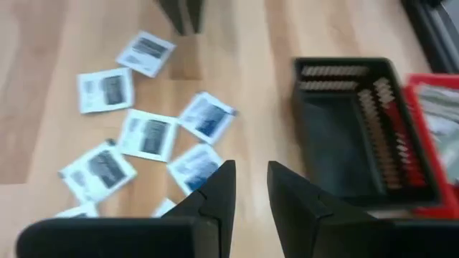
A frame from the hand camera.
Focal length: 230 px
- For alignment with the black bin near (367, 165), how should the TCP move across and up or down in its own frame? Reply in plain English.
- You'd move 0.143 meters right and 0.073 meters down.
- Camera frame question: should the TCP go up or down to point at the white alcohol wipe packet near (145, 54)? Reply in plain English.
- Up.
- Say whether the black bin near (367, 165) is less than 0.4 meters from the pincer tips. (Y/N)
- Y
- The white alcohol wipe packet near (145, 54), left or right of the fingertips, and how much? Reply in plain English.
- Close to 0.116 meters left.
